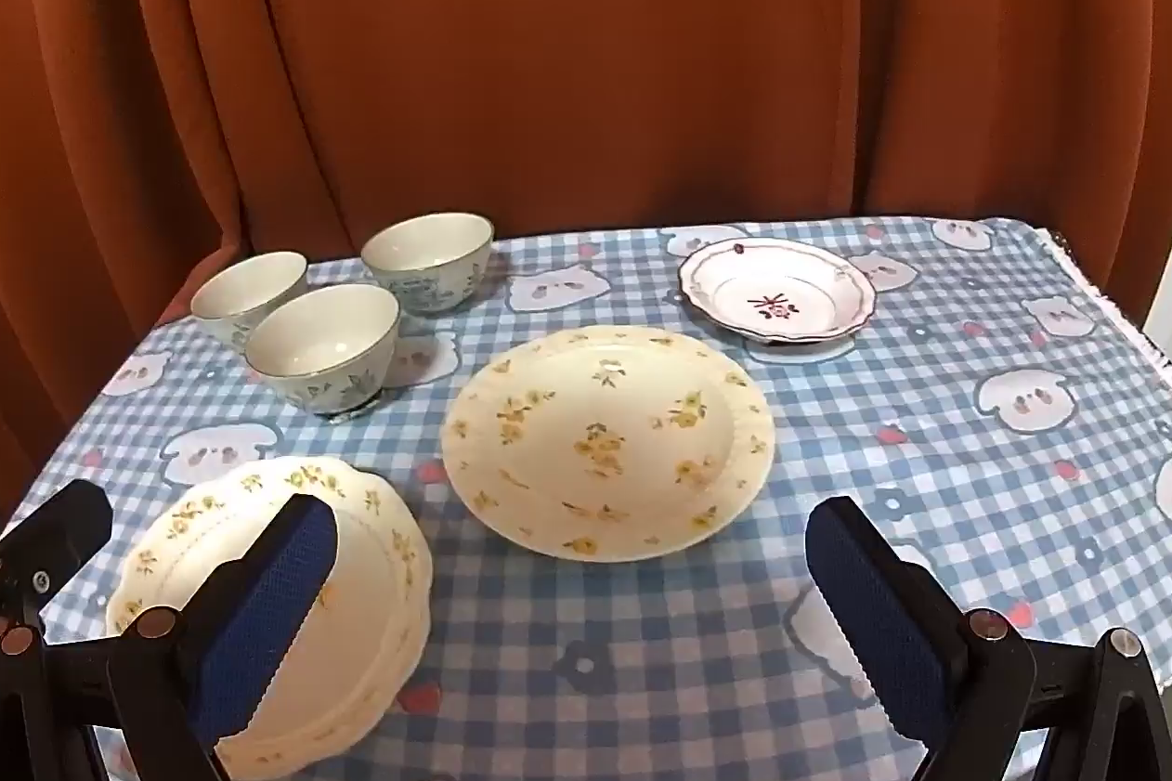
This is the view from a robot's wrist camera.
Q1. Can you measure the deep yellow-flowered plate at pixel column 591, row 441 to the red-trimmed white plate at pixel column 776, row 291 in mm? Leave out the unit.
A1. 251

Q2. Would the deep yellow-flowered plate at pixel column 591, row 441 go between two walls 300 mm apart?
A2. yep

